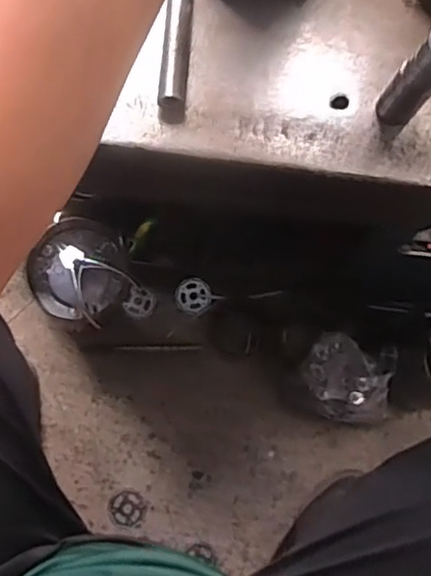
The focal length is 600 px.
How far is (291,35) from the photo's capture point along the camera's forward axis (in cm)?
50.2

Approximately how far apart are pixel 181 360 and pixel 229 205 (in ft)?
0.765

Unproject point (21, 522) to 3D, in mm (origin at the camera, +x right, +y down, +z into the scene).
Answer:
(-147, 174, 456)

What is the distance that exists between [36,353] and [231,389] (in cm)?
28.1

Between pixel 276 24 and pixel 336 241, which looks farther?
pixel 336 241

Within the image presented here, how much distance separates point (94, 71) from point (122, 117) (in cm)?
25.7

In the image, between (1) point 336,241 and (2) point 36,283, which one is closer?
(2) point 36,283

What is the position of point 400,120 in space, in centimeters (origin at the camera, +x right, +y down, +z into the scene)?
(14.4, -13.5, 49.0)

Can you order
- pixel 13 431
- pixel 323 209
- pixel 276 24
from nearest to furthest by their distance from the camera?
1. pixel 13 431
2. pixel 276 24
3. pixel 323 209

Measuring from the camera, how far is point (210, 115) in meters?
0.480

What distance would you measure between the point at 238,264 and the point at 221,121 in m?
0.418

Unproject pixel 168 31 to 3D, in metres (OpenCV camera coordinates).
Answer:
(-0.039, -0.210, 0.473)

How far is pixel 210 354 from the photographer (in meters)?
0.882

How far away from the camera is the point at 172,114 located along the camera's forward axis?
472 mm

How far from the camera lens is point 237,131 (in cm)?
48.0

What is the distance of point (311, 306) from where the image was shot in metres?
0.871

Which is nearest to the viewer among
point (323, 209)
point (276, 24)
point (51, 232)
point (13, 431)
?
point (13, 431)

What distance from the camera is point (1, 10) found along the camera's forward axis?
7.46 inches

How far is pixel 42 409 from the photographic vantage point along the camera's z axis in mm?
841

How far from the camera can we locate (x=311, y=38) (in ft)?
1.644

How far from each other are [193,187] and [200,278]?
0.438ft

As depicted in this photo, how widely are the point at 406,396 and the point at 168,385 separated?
332 millimetres
